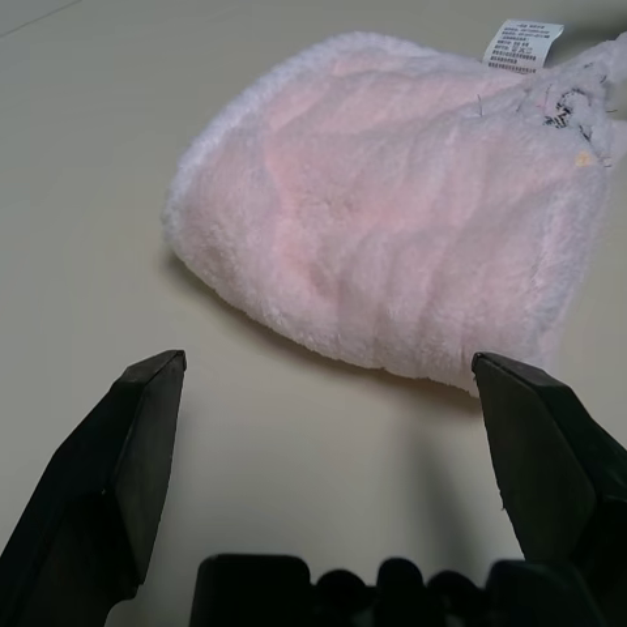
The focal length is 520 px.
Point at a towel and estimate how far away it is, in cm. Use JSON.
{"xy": [412, 241], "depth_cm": 15.7}
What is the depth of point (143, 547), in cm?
8.9
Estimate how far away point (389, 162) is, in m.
0.17
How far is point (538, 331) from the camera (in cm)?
14.1
